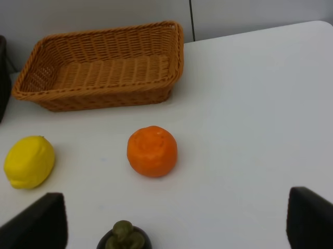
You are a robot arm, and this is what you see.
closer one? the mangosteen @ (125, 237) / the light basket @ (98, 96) the mangosteen
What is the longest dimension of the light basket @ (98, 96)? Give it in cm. 29.1 centimetres
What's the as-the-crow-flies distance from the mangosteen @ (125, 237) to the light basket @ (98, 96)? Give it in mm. 253 millimetres
